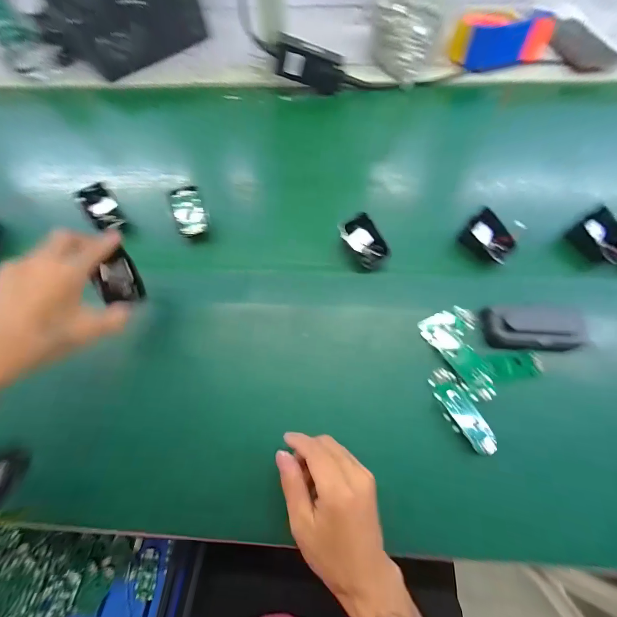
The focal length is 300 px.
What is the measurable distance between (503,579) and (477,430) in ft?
2.856

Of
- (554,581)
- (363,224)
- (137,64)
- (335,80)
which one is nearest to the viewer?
(363,224)

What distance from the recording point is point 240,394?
1.664ft

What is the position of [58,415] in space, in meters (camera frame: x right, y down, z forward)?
(-0.259, 0.110, 0.311)

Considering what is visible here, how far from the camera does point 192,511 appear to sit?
0.421 meters

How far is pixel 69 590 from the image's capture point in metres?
0.462

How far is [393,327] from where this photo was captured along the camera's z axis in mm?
523

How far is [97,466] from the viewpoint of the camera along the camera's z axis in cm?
34.9

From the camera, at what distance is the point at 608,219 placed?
39.4 centimetres

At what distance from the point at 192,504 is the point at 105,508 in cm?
11.2

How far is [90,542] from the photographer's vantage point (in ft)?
1.590

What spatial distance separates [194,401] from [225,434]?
0.073 meters

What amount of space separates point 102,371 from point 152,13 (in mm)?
656

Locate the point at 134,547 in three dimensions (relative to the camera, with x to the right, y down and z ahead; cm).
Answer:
(-27.3, 37.5, 47.4)

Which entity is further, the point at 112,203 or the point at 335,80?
the point at 335,80

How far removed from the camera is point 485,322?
35.8cm

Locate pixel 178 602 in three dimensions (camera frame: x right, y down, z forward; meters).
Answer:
(-0.191, 0.431, 0.443)

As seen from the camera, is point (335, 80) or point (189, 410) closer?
point (189, 410)

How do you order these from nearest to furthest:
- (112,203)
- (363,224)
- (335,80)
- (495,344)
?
(495,344), (363,224), (112,203), (335,80)

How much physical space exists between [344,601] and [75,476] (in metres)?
0.300

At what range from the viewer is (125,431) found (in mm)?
381

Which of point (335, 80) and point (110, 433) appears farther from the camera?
point (335, 80)

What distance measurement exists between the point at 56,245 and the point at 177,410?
0.885ft
